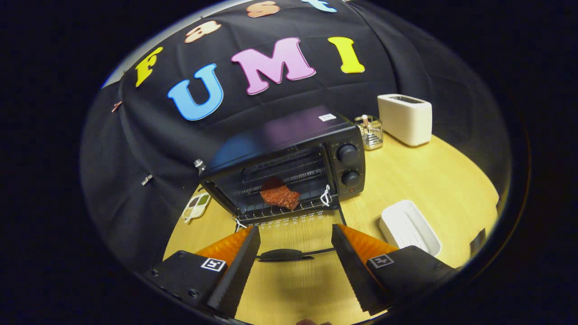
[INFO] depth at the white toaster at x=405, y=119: 34 centimetres
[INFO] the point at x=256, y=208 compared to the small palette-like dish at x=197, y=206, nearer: the point at x=256, y=208
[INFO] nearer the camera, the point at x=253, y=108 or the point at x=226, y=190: the point at x=226, y=190
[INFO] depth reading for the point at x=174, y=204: 76 centimetres
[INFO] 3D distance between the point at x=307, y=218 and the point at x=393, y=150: 37 centimetres
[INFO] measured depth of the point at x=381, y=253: 7 centimetres
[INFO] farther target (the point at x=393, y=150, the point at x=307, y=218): the point at x=393, y=150
